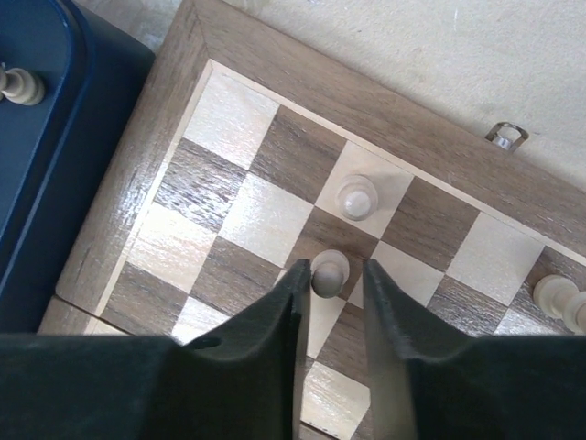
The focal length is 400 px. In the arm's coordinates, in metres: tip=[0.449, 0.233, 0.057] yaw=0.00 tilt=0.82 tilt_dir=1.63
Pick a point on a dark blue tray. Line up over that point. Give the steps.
Dark blue tray: at (35, 150)
Where the gripper would land: (336, 267)
Gap right in the picture ≈ -0.099 m
Gap up in the picture ≈ 0.042 m
Picture right, in the arm's axes = (cos(yaw), sin(yaw)) = (cos(0.00), sin(0.00)) = (1.000, 0.000)
Picture up, in the arm's axes = (-sin(yaw), cos(yaw)) = (0.000, 1.000)
Move = gap right * picture right + gap up * picture up = -0.099 * (1.000, 0.000) + 0.042 * (0.000, 1.000) = (-0.099, 0.042) m
New position = tip + move = (0.449, 0.233) + (-0.099, 0.042) = (0.350, 0.275) m
Distance to move = sqrt((-0.099)^2 + 0.042^2) = 0.108 m
Already lined up (within 0.02 m)? 0.108 >= 0.02, so no
